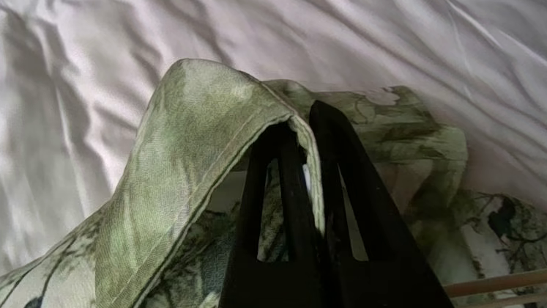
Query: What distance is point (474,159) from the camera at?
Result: Depth: 39.2 centimeters.
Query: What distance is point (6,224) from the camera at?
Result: Depth: 29.1 centimeters.
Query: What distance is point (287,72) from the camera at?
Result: Depth: 39.0 centimeters.
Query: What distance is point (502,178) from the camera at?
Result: Depth: 38.7 centimeters.
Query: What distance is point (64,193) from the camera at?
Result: Depth: 30.8 centimeters.
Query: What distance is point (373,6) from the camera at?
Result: Depth: 45.0 centimeters.
